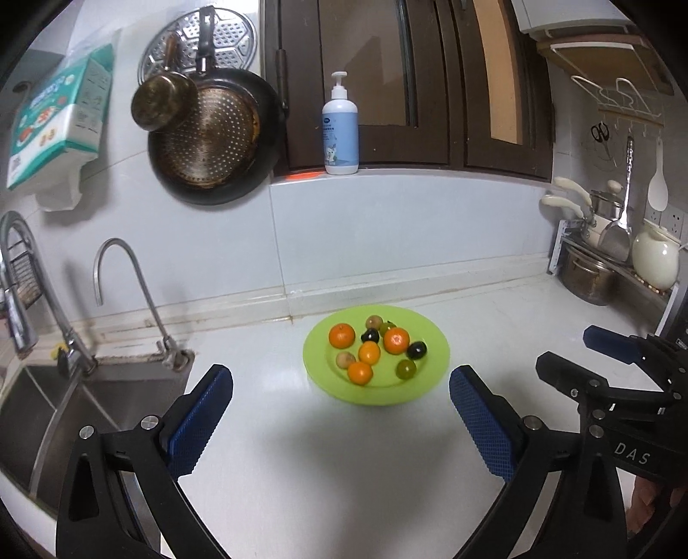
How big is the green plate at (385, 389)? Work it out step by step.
Real size ≈ 21.5 cm
Edges: (303, 355), (449, 355)
Size in pixels = 449 - 303 = 146 px
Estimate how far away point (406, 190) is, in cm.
43.5
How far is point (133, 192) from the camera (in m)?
0.328
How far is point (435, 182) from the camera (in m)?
0.435
